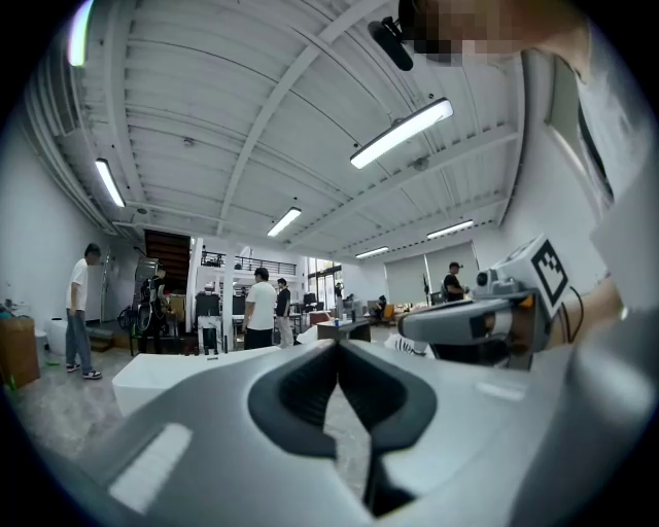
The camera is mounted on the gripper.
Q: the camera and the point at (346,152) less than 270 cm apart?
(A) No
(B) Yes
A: B
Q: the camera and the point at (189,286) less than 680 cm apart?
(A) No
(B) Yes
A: B
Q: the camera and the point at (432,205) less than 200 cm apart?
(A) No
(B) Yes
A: A
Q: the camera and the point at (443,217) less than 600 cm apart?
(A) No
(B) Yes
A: B
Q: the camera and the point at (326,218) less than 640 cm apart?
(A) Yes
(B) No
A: A
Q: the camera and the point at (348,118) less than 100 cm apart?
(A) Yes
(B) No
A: B
